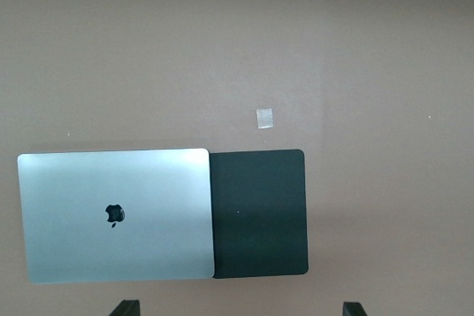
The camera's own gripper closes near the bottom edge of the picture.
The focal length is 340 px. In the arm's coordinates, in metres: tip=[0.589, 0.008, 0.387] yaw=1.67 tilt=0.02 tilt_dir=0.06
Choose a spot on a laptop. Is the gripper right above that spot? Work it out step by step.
Laptop: at (110, 215)
Spot straight below the gripper: (257, 191)
Error right in the picture ≈ -0.234 m
Error up in the picture ≈ -0.032 m
Picture right, in the arm's axes = (cos(yaw), sin(yaw)) = (cos(1.67), sin(1.67)) = (-0.099, 0.995)
Picture up, in the arm's axes = (-sin(yaw), cos(yaw)) = (-0.995, -0.099)
Move = error right * picture right + error up * picture up = -0.234 * (-0.099, 0.995) + (-0.032) * (-0.995, -0.099) = (0.055, -0.230) m
Target = tip + move = (0.589, 0.008) + (0.055, -0.230) = (0.644, -0.222) m
Distance to move = sqrt(0.055^2 + (-0.230)^2) = 0.236 m
Lined up (within 0.02 m)? 0.236 >= 0.02, so no
